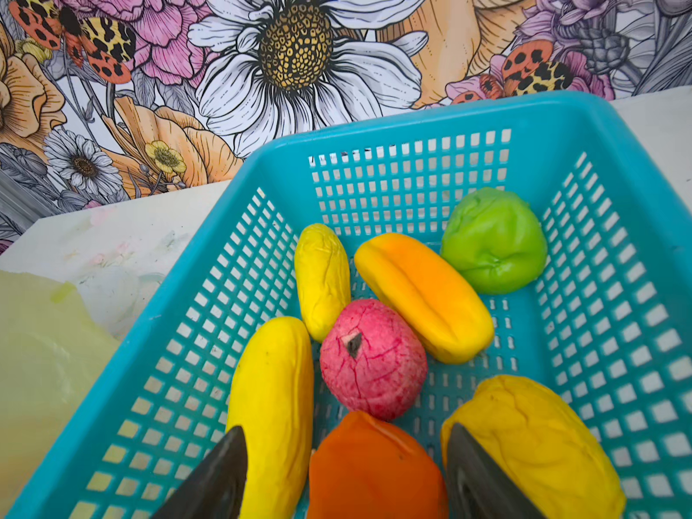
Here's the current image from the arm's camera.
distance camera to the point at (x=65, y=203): 603 millimetres
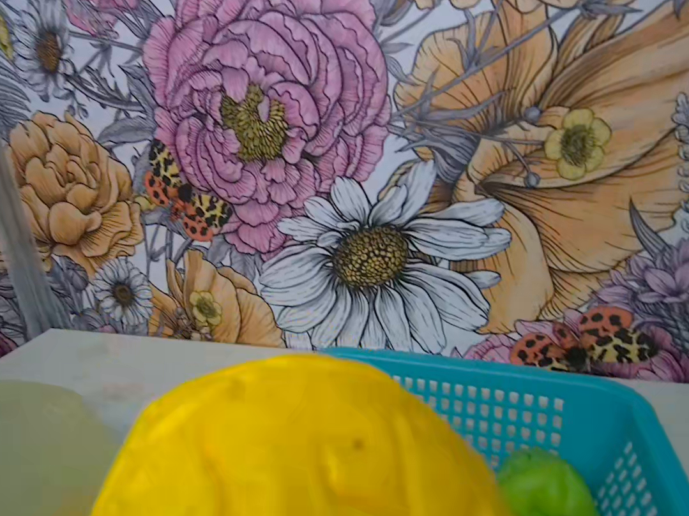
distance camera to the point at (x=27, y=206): 712 millimetres
